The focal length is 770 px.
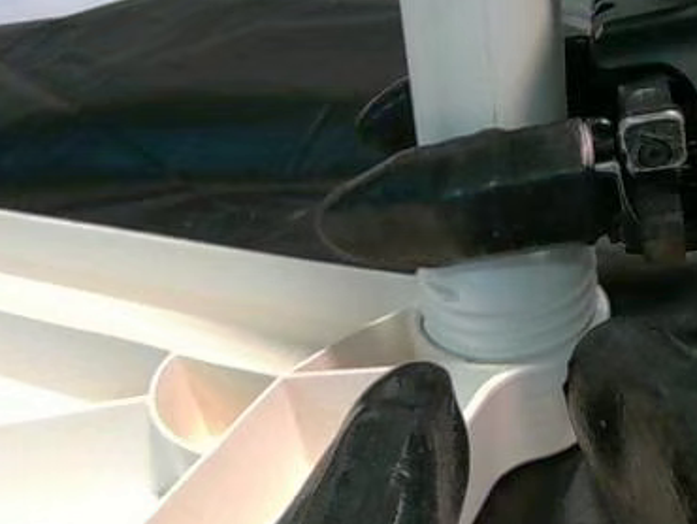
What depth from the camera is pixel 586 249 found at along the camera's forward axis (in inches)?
6.78

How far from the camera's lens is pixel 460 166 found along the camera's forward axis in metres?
0.153

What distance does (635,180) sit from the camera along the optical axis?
14.4 centimetres

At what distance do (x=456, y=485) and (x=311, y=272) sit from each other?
14.4 cm

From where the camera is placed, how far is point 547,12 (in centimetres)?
15.8

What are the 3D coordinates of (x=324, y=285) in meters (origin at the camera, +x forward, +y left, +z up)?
(0.224, 0.006, -0.007)

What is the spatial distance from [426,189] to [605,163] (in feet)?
0.119

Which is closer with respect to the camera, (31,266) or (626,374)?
(626,374)

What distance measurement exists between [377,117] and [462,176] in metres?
0.061

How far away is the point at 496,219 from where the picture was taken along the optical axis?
0.151 meters

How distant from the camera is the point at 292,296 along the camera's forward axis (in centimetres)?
23.2

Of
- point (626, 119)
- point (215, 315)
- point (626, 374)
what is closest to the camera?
point (626, 374)

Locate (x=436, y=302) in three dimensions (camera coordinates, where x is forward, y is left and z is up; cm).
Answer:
(18.0, -2.1, -1.0)

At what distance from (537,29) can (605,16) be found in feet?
0.052

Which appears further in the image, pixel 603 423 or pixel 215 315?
pixel 215 315

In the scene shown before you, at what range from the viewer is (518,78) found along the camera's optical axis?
15.9cm

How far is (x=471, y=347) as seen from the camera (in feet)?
0.582

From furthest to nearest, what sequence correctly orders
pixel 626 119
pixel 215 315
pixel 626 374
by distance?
1. pixel 215 315
2. pixel 626 119
3. pixel 626 374

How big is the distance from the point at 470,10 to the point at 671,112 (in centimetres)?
4.6

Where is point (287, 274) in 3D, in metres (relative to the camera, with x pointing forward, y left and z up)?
(0.231, 0.017, -0.004)

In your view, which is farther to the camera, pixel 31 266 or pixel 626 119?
pixel 31 266

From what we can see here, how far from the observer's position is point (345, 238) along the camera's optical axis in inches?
6.84

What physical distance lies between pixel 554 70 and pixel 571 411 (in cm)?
8.9
